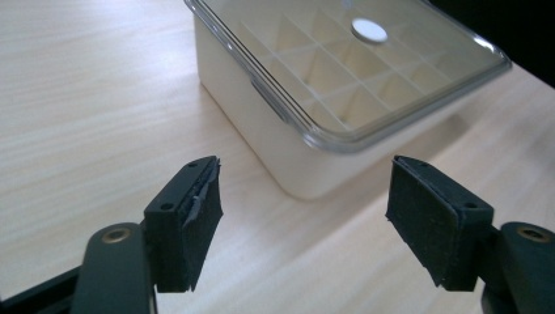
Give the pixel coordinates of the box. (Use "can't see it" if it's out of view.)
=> [308, 149]
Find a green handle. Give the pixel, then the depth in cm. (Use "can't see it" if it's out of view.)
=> can't see it
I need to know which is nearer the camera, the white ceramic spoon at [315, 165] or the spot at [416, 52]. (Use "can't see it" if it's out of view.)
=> can't see it
